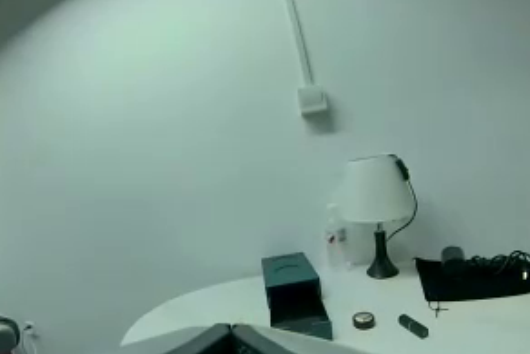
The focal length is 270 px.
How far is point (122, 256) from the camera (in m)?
1.12
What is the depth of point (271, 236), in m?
0.96
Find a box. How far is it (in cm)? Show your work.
Pixel: (293, 293)
Endpoints: (268, 304), (320, 293)
Apparent size = sqrt((320 - 268)^2 + (304 - 293)^2) = 53 px
Real size ≈ 14.3 cm
Depth = focal length * real size / apparent size = 270 * 14.3 / 53 = 72.8 cm
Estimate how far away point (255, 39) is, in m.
0.91
